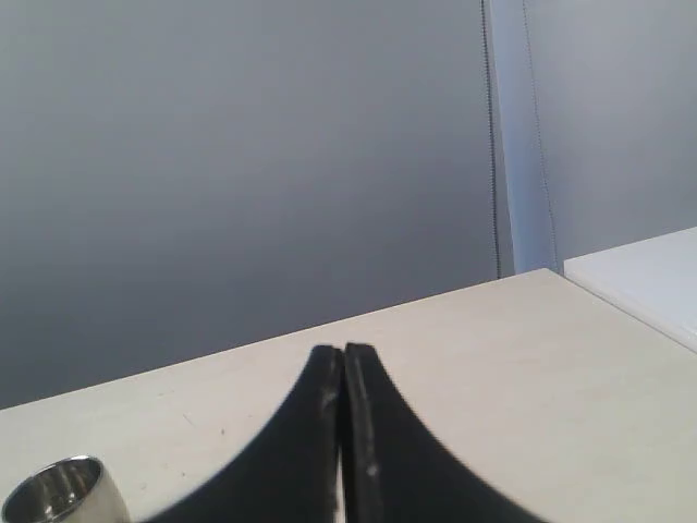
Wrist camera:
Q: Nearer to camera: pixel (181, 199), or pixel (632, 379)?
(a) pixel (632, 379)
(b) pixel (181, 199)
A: (a) pixel (632, 379)
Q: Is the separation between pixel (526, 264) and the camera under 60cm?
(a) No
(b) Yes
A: (a) No
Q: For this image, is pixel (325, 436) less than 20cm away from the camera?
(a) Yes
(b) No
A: (a) Yes
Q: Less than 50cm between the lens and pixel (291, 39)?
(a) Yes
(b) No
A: (b) No
